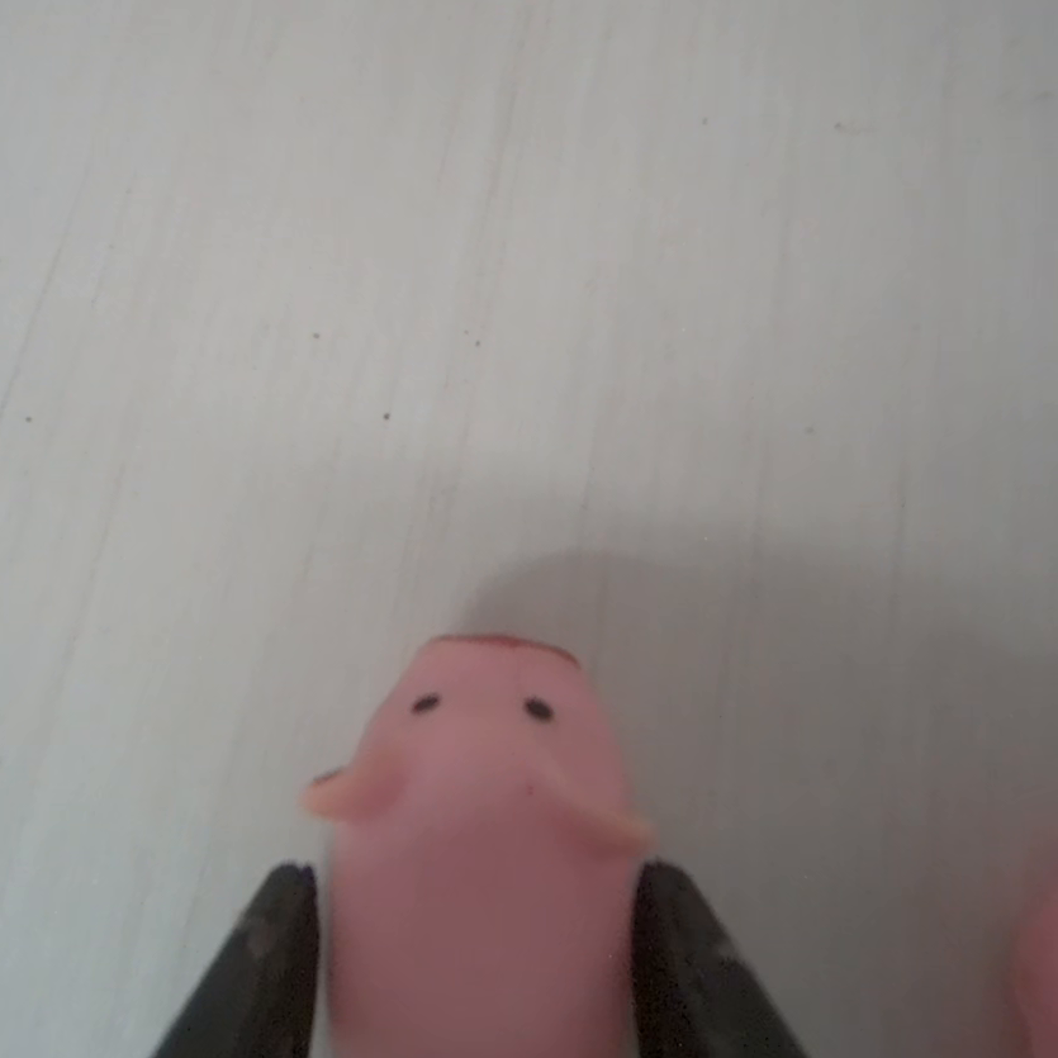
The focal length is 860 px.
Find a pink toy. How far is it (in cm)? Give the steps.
Location: (490, 835)
Endpoints: (329, 925), (634, 888)
Size in pixels = sqrt((634 - 329)^2 + (925 - 888)^2) = 307 px
Physical size ≈ 2.9 cm
Depth = focal length * physical size / size in pixels = 860 * 2.9 / 307 = 8.1 cm
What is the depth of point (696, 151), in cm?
12.5
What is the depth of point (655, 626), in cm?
10.7
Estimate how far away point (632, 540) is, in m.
0.111
